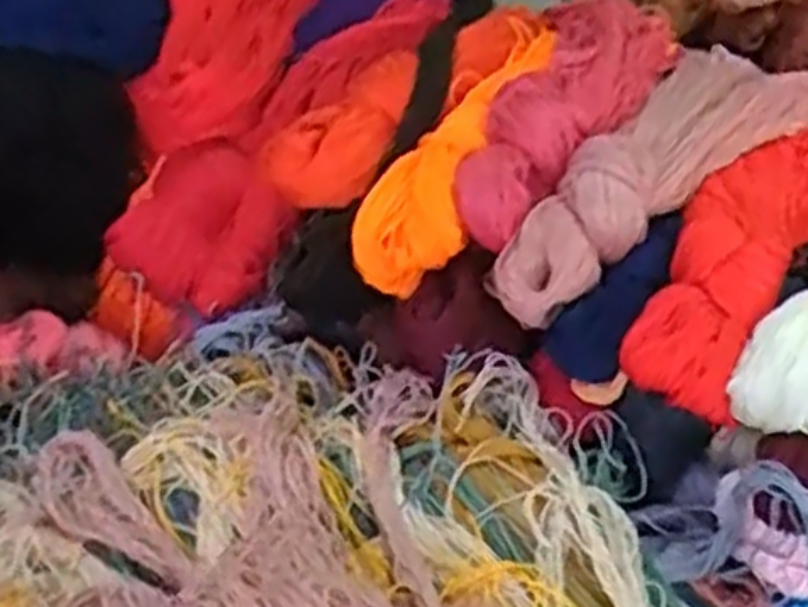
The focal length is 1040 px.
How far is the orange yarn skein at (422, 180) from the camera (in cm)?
71.3
